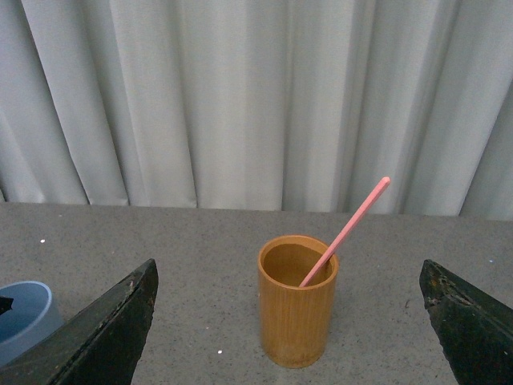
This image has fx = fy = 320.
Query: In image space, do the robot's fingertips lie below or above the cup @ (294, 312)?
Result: above
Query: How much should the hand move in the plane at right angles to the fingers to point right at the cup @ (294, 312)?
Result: right by 2.8 cm; down by 18.2 cm
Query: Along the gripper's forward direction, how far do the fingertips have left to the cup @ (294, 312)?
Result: approx. 13.5 cm
